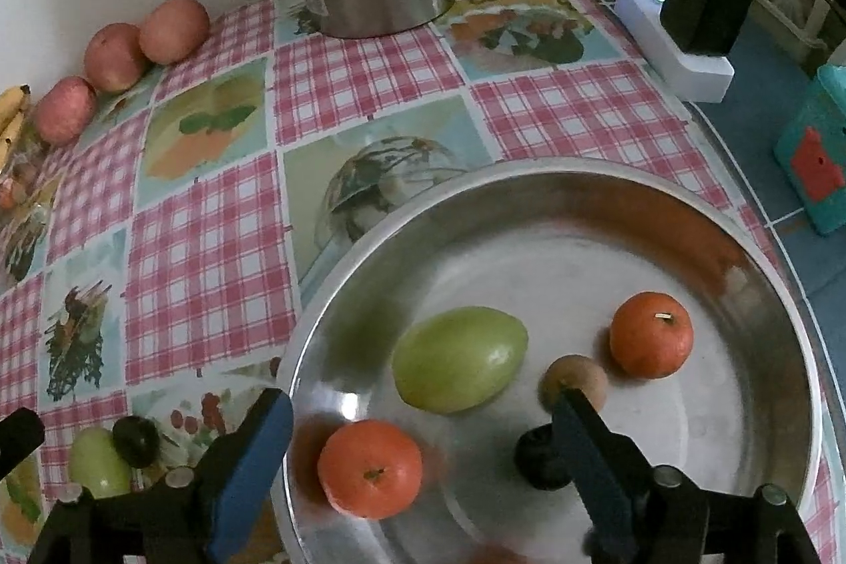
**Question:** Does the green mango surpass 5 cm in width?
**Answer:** No.

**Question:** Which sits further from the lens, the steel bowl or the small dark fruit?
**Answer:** The steel bowl.

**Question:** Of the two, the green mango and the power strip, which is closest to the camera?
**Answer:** The green mango.

